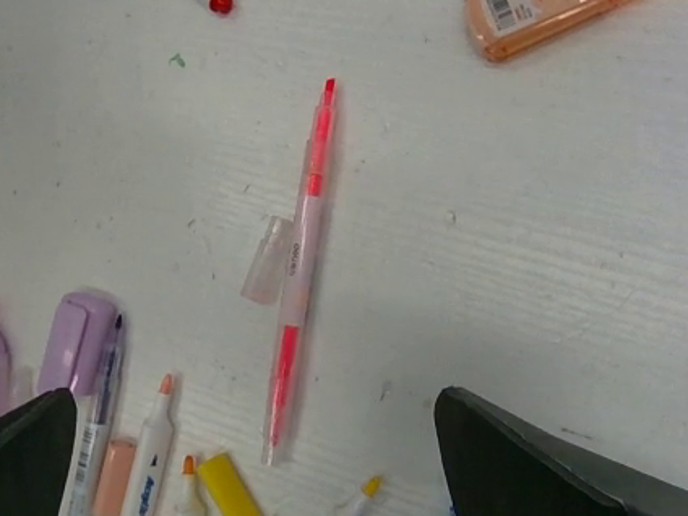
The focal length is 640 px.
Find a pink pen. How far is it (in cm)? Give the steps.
Location: (313, 182)
Edges: (270, 464), (330, 80)
Apparent span = sqrt((330 - 270)**2 + (464 - 80)**2) = 389 px
True span ~ 14.6 cm
Distance from the camera = focal length * true span / apparent span = 640 * 14.6 / 389 = 24.0 cm
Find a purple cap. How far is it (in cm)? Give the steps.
Location: (81, 325)
Edges: (49, 338), (101, 353)
Apparent span = sqrt((101 - 49)**2 + (353 - 338)**2) = 54 px
True span ~ 2.2 cm
Distance from the camera = focal length * true span / apparent span = 640 * 2.2 / 54 = 26.1 cm
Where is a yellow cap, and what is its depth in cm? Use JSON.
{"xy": [219, 474], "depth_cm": 24.3}
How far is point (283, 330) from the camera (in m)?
0.24
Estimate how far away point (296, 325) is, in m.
0.24
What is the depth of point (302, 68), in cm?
24.5
